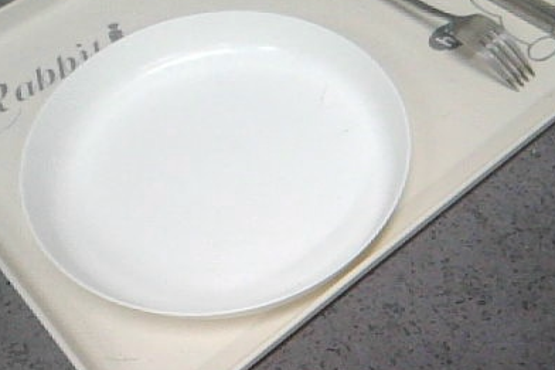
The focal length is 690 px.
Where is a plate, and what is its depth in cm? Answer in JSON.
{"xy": [211, 169], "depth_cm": 34.7}
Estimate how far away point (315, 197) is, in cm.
33.5
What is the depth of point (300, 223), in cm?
32.9
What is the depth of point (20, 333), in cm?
31.0
